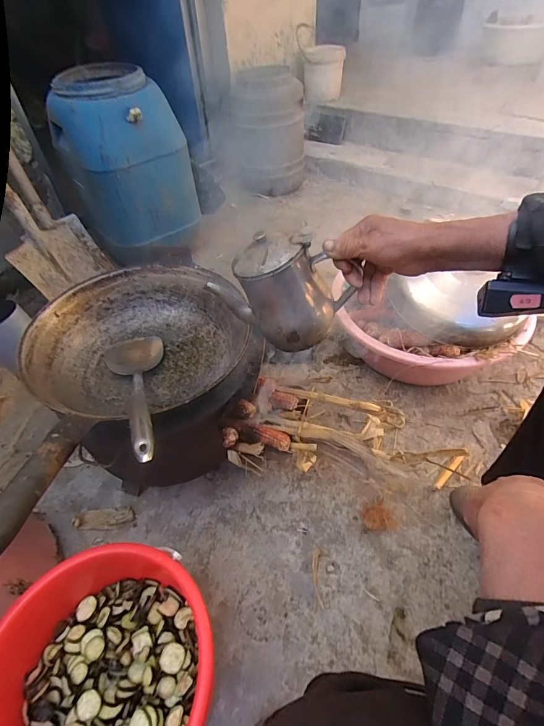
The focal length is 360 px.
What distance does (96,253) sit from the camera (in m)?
1.193

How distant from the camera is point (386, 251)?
36.2 centimetres

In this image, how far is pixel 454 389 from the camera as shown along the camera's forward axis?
87.5 cm

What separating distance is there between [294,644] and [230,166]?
167.0 cm

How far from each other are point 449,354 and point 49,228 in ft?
3.756

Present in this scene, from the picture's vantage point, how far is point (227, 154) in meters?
1.561

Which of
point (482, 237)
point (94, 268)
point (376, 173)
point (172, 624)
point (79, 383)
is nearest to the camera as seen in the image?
point (482, 237)

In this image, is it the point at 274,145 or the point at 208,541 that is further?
the point at 274,145

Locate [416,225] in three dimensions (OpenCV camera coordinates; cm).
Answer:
(14.0, -13.3, 35.1)

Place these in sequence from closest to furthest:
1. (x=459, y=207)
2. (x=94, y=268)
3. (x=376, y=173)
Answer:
(x=94, y=268), (x=459, y=207), (x=376, y=173)

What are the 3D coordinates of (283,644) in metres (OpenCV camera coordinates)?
(0.018, 0.441, 0.571)

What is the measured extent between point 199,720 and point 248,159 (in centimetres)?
171.6

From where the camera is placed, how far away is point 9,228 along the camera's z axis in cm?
116.2

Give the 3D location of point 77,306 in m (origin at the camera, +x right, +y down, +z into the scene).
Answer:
(-0.334, -0.097, 0.625)

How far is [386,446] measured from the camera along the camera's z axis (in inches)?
30.86

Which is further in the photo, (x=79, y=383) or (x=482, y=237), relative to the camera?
(x=79, y=383)

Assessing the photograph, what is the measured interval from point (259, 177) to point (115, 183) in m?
0.772

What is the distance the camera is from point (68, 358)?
0.596 meters

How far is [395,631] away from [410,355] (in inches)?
18.94

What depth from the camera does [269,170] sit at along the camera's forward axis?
5.179 feet

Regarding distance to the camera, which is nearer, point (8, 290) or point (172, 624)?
point (172, 624)

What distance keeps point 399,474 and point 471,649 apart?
0.332 meters

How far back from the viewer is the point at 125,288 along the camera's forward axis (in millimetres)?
666
